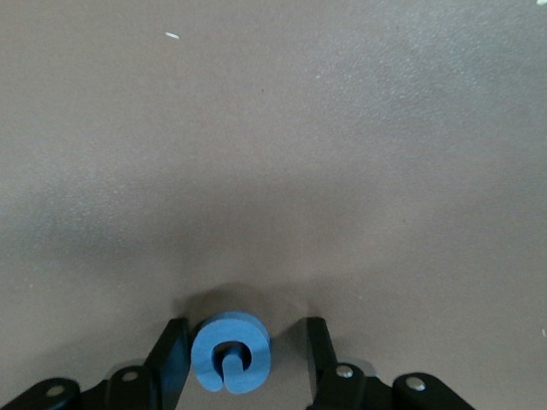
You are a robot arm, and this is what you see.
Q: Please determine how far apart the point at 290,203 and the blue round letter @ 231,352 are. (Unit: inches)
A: Somewhere around 2.5 in.
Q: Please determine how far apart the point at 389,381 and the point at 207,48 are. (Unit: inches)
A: Somewhere around 5.9 in.
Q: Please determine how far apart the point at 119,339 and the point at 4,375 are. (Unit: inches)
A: Somewhere around 2.1 in.
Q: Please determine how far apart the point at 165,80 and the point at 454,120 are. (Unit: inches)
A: Somewhere around 4.3 in.
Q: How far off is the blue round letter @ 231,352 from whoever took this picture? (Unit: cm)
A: Roughly 15.2 cm from the viewpoint.
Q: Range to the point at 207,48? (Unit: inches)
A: 5.6 in.
